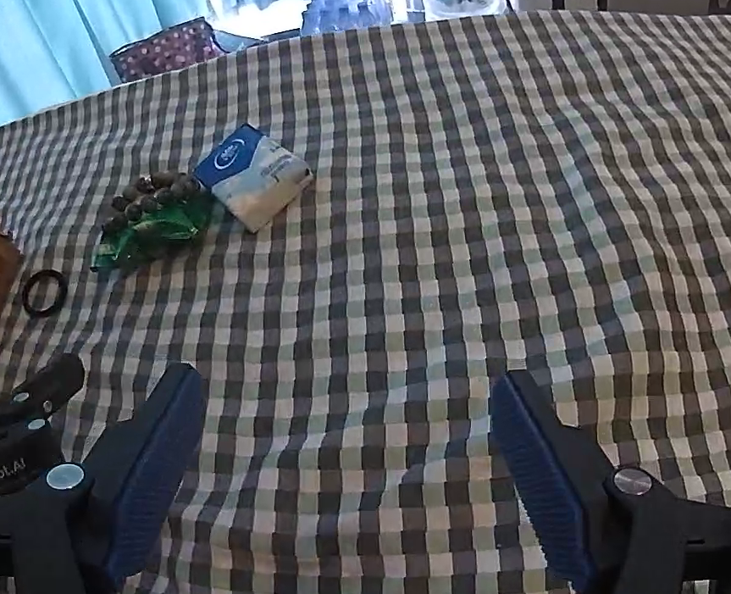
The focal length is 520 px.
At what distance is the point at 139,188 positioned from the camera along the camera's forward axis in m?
0.35

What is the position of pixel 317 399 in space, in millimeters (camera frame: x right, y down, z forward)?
(-22, 48, 242)

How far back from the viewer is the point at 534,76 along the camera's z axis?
32.9cm

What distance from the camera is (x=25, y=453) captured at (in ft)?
0.49

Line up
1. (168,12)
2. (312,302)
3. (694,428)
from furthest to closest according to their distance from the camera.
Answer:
(168,12) → (312,302) → (694,428)

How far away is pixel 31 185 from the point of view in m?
0.39

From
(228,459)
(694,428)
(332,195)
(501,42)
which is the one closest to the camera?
(694,428)

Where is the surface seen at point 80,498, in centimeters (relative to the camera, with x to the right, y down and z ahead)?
(-4.4, 3.3, 6.9)

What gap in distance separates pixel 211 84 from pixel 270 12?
1701 millimetres

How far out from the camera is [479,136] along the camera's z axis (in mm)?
311

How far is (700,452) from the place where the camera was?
7.31 inches

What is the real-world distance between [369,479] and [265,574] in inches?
2.41

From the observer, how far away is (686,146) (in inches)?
10.64

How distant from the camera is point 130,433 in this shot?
8.7 cm

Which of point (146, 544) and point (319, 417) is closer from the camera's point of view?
point (146, 544)

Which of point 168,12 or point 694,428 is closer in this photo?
point 694,428

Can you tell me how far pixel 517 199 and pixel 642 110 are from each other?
12.0 cm

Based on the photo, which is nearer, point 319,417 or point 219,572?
point 219,572

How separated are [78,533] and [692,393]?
0.766 feet

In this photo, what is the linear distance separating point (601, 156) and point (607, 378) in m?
0.14

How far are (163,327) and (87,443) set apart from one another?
8.1 centimetres

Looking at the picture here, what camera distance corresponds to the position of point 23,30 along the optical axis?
904 millimetres

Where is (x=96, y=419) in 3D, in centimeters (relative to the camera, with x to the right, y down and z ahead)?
(-14.7, 7.2, 25.7)
